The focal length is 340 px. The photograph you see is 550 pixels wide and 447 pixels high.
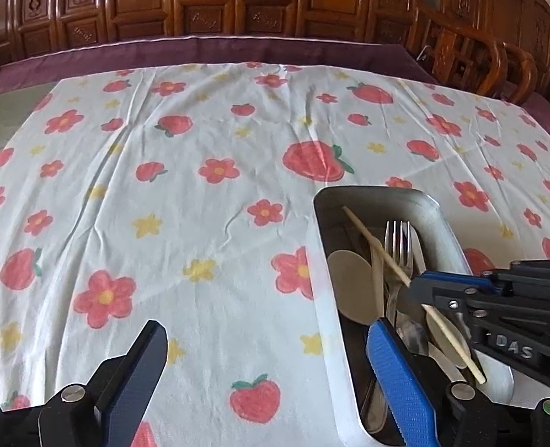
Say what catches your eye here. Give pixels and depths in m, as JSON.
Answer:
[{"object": "strawberry-print tablecloth", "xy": [159, 193], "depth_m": 0.341}, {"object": "pale chopstick", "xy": [372, 240], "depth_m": 0.281}, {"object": "metal tray", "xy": [327, 303], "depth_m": 0.224}, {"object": "round beige spoon", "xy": [350, 276], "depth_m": 0.254}, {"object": "steel fork", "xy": [399, 237], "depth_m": 0.283}]

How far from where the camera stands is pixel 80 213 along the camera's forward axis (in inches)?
12.33

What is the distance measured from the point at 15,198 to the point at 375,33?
1.264 metres

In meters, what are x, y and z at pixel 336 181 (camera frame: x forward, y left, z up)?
(0.376, -0.069, 0.047)

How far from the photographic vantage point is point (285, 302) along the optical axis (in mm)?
268

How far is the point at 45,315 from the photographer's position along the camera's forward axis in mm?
233

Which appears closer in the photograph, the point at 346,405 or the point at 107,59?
the point at 346,405

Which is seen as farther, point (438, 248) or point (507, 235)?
point (507, 235)

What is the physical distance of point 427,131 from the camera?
0.487m

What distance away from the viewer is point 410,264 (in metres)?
0.270

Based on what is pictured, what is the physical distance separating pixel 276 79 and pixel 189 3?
2.526 feet

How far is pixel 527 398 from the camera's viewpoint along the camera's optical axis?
8.29 inches

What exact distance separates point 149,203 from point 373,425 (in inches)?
11.25

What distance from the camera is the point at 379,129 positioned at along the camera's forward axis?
46.6 cm

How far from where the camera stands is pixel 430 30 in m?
0.980

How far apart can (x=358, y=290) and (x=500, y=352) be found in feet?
0.423

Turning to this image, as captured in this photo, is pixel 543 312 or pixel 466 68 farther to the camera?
pixel 466 68

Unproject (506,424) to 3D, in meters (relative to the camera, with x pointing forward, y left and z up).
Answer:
(0.062, -0.062, -0.052)
